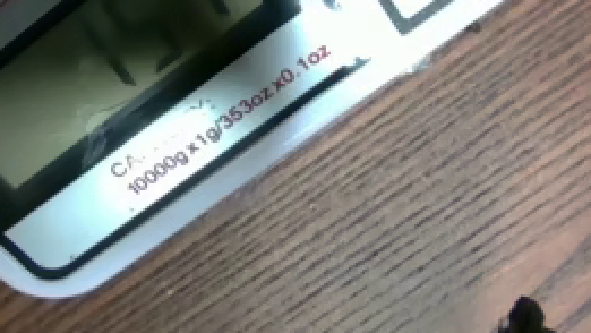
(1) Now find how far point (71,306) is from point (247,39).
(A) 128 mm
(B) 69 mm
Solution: B
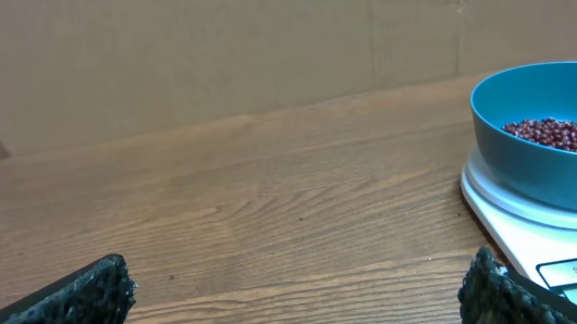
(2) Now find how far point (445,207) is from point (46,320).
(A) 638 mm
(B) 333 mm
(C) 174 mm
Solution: B
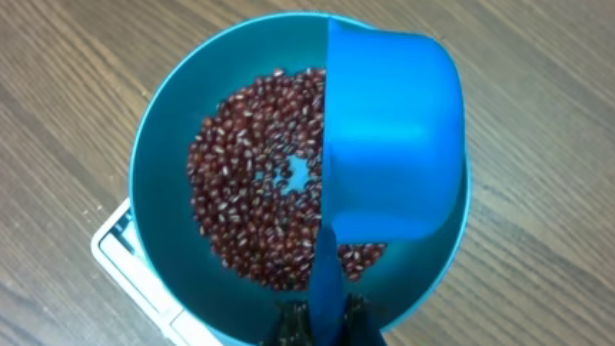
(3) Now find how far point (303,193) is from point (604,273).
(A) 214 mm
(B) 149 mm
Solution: A
